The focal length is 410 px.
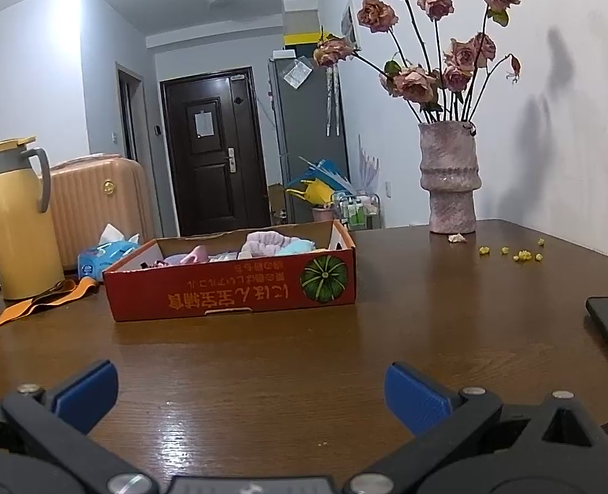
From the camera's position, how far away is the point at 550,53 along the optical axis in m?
0.66

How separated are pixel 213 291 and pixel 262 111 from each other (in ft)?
15.70

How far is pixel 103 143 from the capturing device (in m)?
3.06

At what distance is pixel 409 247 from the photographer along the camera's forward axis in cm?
76.9

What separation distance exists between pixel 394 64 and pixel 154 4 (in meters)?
3.83

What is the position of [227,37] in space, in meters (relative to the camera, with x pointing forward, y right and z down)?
(4.653, -0.895, -2.649)

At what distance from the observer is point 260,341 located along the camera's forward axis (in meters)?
0.43

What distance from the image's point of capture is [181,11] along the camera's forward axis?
3831 mm

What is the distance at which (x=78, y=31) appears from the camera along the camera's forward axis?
8.408ft

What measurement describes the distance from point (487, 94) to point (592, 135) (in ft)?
1.40

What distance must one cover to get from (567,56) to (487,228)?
1.427 feet

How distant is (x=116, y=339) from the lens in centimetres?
45.2

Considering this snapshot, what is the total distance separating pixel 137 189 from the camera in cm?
85.7

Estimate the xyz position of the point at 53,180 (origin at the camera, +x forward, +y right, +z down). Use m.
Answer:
(0.775, -0.542, -0.154)

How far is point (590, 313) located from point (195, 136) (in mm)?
5083

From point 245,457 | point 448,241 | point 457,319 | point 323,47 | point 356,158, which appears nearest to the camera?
point 245,457

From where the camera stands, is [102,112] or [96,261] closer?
[96,261]

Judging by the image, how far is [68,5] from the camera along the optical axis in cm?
249.8

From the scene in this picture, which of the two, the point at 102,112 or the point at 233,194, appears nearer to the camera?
the point at 102,112

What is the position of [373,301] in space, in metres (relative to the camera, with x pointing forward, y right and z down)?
(0.514, 0.089, 0.068)

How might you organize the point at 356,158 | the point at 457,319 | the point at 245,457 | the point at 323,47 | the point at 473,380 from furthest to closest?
the point at 356,158 → the point at 323,47 → the point at 457,319 → the point at 473,380 → the point at 245,457

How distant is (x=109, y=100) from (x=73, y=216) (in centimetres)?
300.1

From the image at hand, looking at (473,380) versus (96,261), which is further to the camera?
(96,261)
